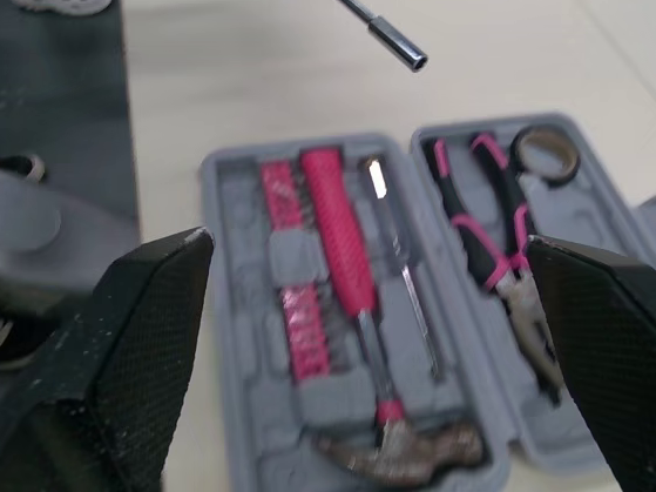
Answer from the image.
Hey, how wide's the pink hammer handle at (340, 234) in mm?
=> About 21mm
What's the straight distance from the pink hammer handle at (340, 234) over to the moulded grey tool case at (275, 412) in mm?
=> About 94mm
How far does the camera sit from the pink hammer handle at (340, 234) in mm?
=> About 249mm
